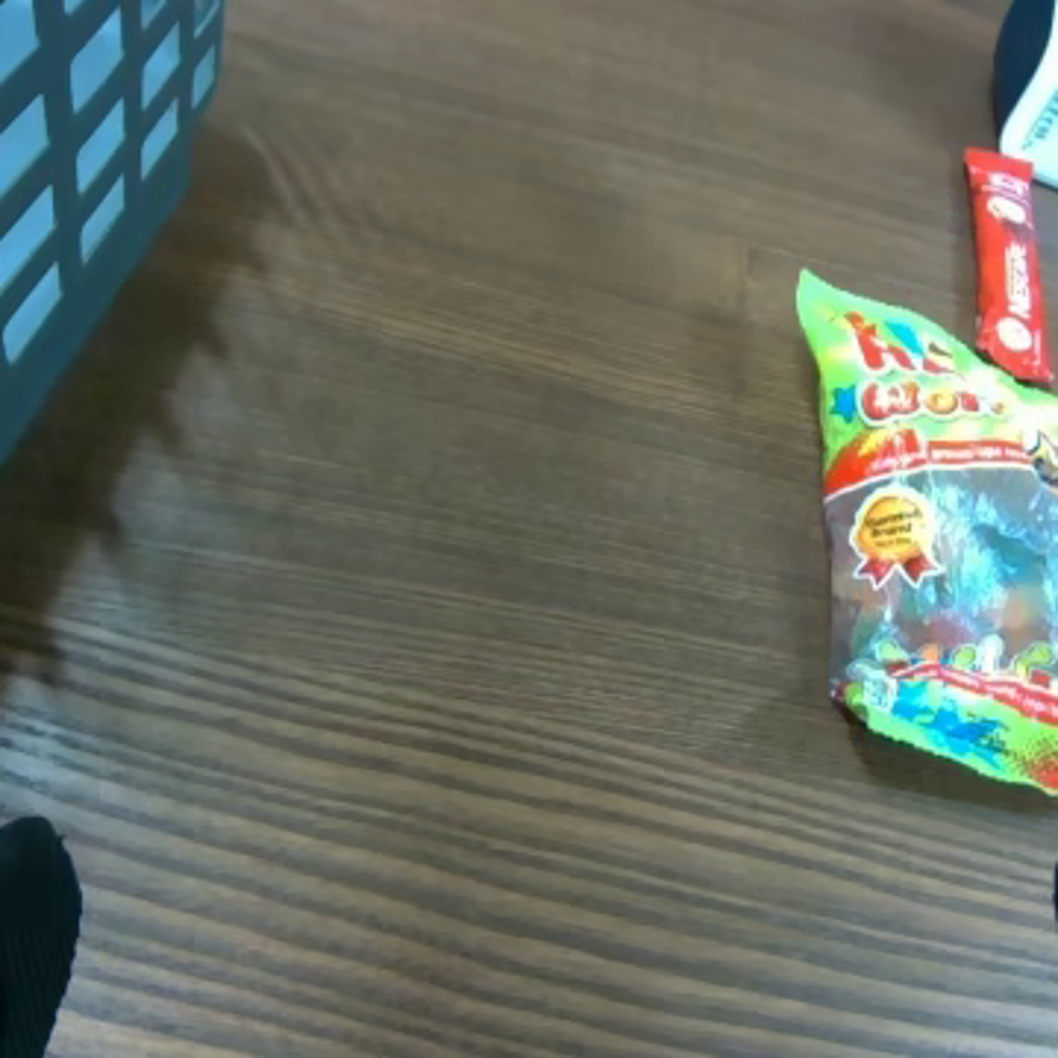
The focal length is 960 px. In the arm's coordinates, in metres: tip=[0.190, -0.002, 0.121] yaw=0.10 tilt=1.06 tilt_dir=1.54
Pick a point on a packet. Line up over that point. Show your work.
Packet: at (1012, 662)
Where the gripper would land: (415, 1028)
Offset right in the image ~ 0.156 m
Offset up in the image ~ 0.096 m
Image right, in the arm's axes = (cos(yaw), sin(yaw)) = (cos(0.10), sin(0.10)) = (0.995, 0.100)
Image up, in the arm's axes = (-sin(yaw), cos(yaw)) = (-0.100, 0.995)
Move = offset right * image right + offset up * image up = 0.156 * (0.995, 0.100) + 0.096 * (-0.100, 0.995) = (0.146, 0.111) m
Target = tip + move = (0.190, -0.002) + (0.146, 0.111) = (0.336, 0.109) m
Length of the move = sqrt(0.146**2 + 0.111**2) = 0.183 m
Lined up before the move (within 0.02 m)? 0.183 >= 0.02, so no
